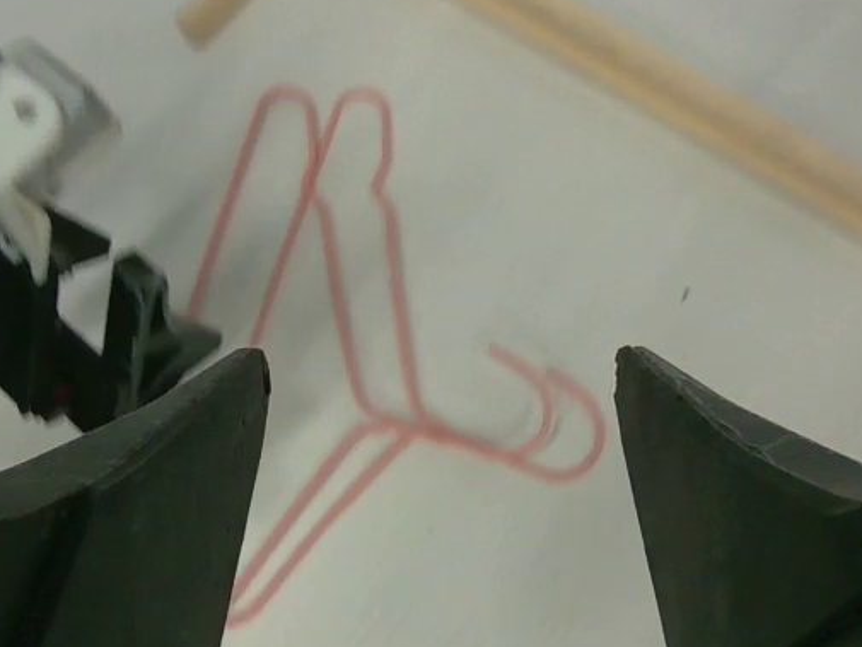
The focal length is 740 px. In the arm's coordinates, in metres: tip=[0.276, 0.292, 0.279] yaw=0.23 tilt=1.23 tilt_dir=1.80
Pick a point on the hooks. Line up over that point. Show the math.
Hooks: at (599, 429)
Going straight down, the gripper lands at: (442, 476)
Gap right in the picture ≈ 0.088 m
Gap up in the picture ≈ 0.027 m
Picture right, in the arm's axes = (cos(yaw), sin(yaw)) = (cos(0.23), sin(0.23)) = (0.974, 0.228)
Picture up, in the arm's axes = (-sin(yaw), cos(yaw)) = (-0.228, 0.974)
Move = gap right × picture right + gap up × picture up = 0.088 × (0.974, 0.228) + 0.027 × (-0.228, 0.974) = (0.080, 0.046) m
Goal = tip + move = (0.276, 0.292) + (0.080, 0.046) = (0.356, 0.338) m
Length of the move = √(0.080² + 0.046²) = 0.092 m
Already lined up (within 0.02 m)? 0.092 ≥ 0.02, so no
